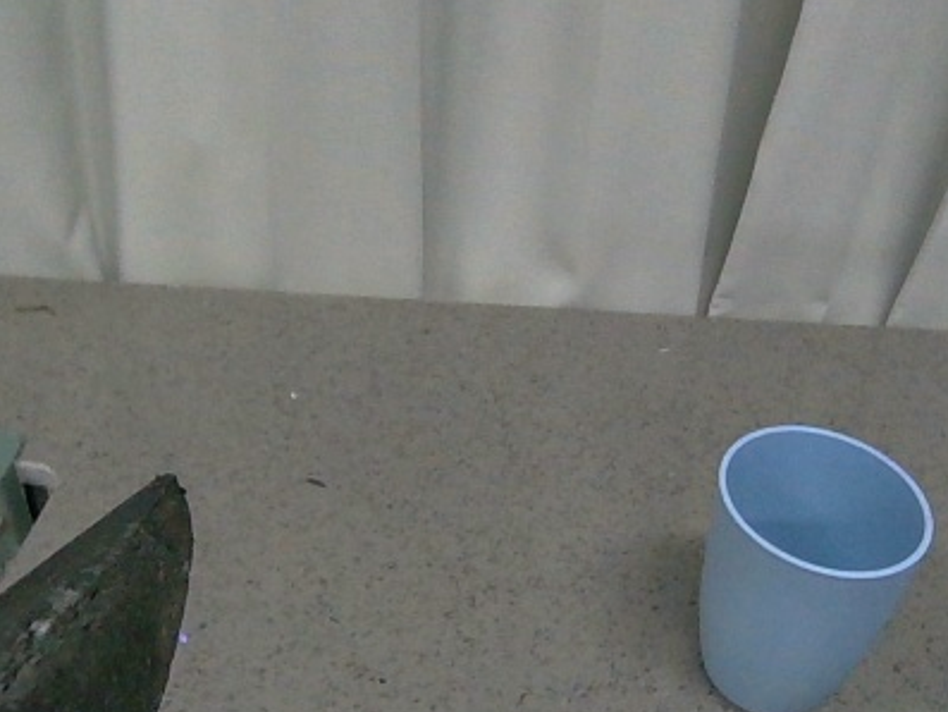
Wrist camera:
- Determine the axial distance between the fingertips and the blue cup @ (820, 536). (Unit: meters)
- Around 0.230 m forward.
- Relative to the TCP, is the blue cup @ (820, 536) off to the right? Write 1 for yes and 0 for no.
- 1
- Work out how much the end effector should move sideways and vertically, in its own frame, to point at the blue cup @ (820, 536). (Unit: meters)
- Shift 0.130 m right and 0.205 m down.
